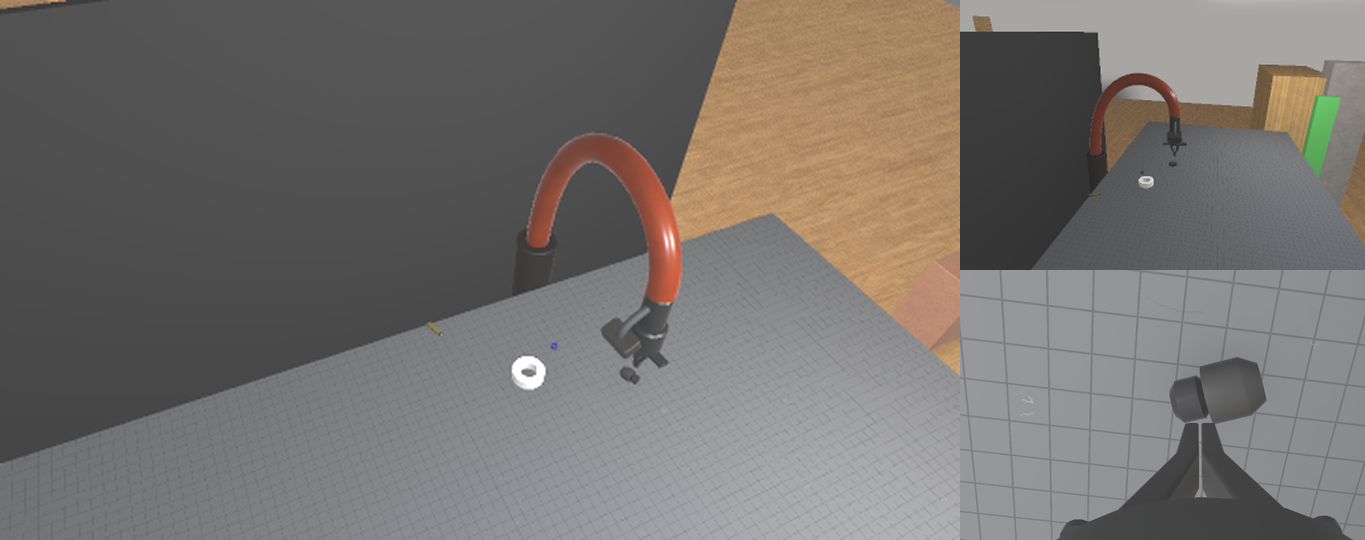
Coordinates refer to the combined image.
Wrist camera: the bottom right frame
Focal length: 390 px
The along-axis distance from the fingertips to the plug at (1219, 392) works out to 3.0 cm.
